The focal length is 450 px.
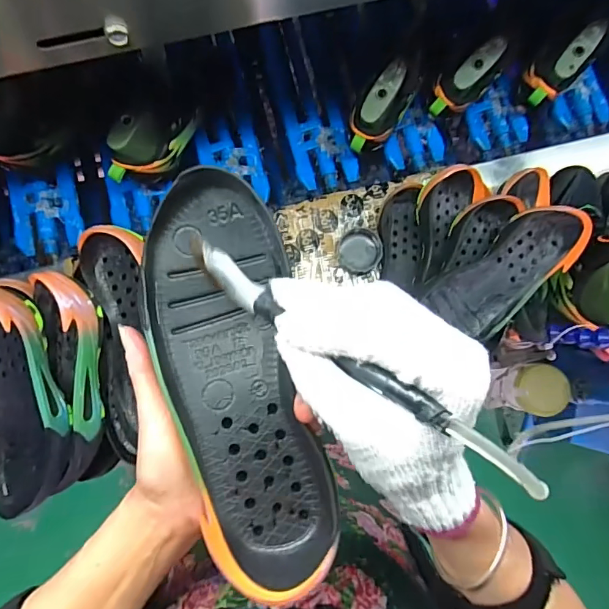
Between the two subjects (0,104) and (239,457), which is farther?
(0,104)

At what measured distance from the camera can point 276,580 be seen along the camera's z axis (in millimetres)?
264

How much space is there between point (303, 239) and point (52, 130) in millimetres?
371

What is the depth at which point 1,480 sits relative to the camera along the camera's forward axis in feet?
1.637

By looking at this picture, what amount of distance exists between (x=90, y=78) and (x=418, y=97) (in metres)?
0.482

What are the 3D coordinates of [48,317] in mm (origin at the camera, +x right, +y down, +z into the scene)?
(-285, 14, 499)

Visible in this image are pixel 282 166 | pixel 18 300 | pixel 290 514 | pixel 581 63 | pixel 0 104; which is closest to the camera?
pixel 290 514

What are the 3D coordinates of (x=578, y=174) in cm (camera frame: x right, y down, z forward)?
(38.6, -18.4, 62.6)

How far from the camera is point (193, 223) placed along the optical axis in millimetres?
288

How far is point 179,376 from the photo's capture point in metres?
0.280

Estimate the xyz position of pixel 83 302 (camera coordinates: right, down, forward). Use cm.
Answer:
(-23.6, -0.3, 47.7)

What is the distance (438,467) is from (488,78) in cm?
61.1

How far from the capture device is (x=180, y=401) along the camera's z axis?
10.81 inches

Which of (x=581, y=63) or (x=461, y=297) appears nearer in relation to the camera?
(x=461, y=297)

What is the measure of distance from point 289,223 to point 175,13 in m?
0.306

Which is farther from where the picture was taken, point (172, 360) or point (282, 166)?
point (282, 166)

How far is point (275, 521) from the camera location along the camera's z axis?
273 mm

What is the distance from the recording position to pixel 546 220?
0.517 meters

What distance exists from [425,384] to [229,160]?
1.832 feet

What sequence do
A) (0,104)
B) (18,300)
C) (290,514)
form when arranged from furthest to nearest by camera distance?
(0,104) → (18,300) → (290,514)

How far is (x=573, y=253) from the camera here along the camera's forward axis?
51.0cm

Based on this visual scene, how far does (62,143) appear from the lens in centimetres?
62.7

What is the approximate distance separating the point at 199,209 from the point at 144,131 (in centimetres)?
34.3
